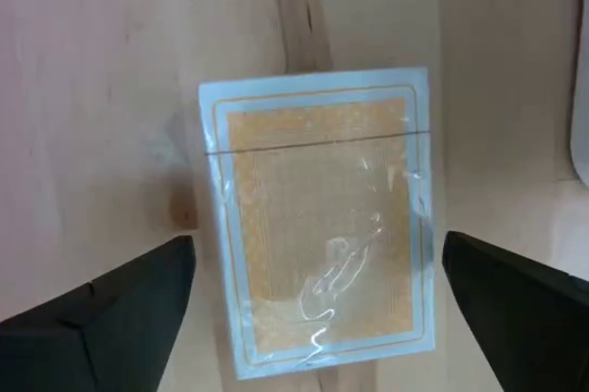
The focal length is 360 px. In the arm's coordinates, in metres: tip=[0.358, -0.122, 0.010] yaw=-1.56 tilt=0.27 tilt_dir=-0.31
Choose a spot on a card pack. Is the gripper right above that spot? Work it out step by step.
Card pack: pixel (319, 212)
Going straight down, the gripper lands at: (327, 254)
Error right in the picture ~ -0.003 m
Error up in the picture ~ 0.013 m
Picture right, in the arm's axes = (cos(yaw), sin(yaw)) = (cos(-1.56), sin(-1.56)) = (0.011, -1.000)
Picture up, in the arm's axes = (-sin(yaw), cos(yaw)) = (1.000, 0.011)
Move = error right * picture right + error up * picture up = -0.003 * (0.011, -1.000) + 0.013 * (1.000, 0.011) = (0.013, 0.003) m
Goal = tip + move = (0.358, -0.122) + (0.013, 0.003) = (0.371, -0.119) m
Length of the move = sqrt(0.013**2 + 0.003**2) = 0.013 m
Lined up (within 0.02 m)? 0.013 < 0.02, so yes
